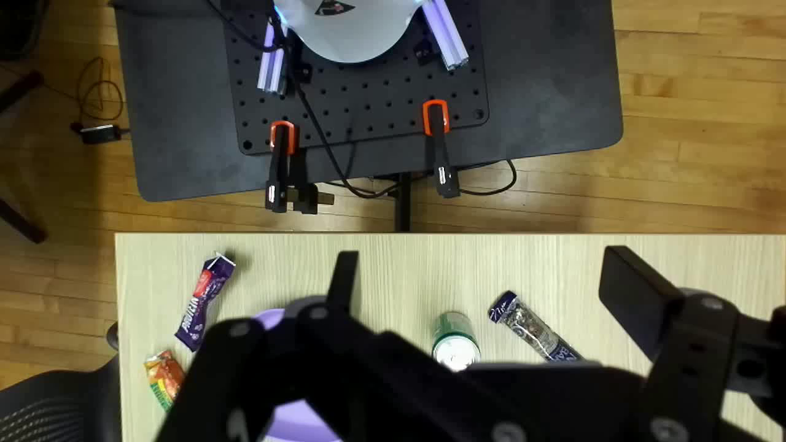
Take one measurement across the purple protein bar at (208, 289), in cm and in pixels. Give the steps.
Physical span ≈ 13.9 cm
Endpoints: (184, 343), (223, 256)
Apparent span = √((223 − 184)² + (343 − 256)²) = 95 px
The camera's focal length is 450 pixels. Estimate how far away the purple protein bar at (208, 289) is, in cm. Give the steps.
Depth = focal length × physical span / apparent span = 450 × 13.9 / 95 = 65.8 cm
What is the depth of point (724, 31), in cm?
119.9
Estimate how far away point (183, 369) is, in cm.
65.3
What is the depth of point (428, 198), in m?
1.325
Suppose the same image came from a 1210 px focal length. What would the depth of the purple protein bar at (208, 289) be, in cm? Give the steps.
Depth = focal length × physical span / apparent span = 1210 × 13.9 / 95 = 177.0 cm
